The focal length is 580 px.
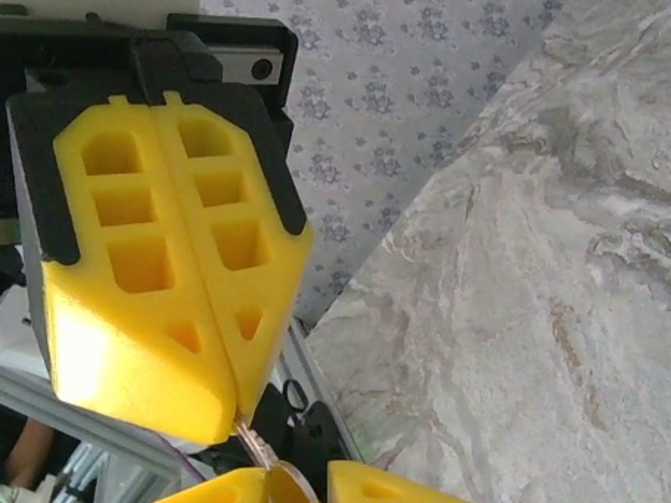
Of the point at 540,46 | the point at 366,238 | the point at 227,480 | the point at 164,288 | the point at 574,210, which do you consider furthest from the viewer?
the point at 366,238

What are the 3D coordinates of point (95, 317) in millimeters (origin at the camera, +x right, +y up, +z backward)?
(-38, -11, -89)

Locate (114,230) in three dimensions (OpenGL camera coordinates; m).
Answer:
(-0.038, 0.004, -0.097)

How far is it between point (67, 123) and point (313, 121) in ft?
2.229

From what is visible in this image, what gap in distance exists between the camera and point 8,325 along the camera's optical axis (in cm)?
40.9

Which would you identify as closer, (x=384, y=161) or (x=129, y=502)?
(x=384, y=161)

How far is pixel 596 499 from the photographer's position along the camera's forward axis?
13.86 inches

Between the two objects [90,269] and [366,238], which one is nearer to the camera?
[90,269]

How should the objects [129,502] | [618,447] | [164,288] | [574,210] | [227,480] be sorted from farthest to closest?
1. [129,502]
2. [574,210]
3. [618,447]
4. [164,288]
5. [227,480]

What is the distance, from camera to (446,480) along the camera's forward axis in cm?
44.9

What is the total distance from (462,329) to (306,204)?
33.5 cm

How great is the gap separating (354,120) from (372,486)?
730 millimetres

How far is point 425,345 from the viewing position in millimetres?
564

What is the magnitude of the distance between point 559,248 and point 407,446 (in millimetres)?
213

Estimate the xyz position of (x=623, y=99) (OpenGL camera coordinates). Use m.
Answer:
(0.259, 0.137, -0.542)

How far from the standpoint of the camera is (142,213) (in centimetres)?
10.5

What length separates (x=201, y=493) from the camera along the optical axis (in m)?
0.078

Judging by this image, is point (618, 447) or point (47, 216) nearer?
point (47, 216)

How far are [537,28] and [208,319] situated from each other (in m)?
0.833

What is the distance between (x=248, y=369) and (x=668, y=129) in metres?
0.489

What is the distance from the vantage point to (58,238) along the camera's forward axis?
92mm

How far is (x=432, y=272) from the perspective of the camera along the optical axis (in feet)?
2.046

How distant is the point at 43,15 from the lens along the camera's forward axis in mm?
128
